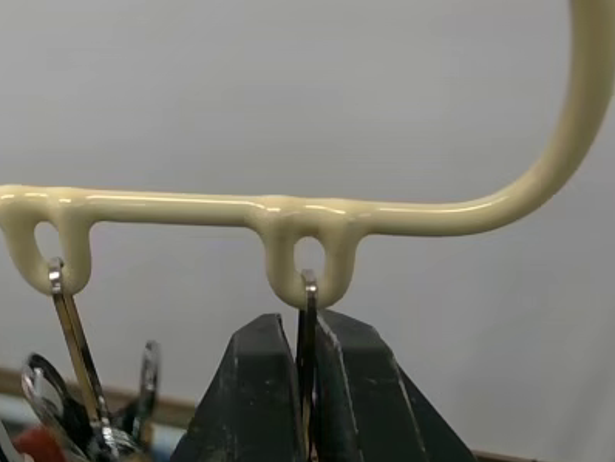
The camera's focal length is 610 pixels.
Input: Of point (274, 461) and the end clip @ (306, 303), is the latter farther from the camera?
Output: Yes
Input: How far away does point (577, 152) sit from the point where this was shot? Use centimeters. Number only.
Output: 8.7
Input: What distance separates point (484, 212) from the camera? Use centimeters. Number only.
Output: 9.9
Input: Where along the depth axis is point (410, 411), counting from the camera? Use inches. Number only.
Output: 2.8
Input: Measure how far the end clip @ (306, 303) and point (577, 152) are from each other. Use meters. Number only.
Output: 0.046
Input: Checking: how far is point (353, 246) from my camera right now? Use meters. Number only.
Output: 0.103
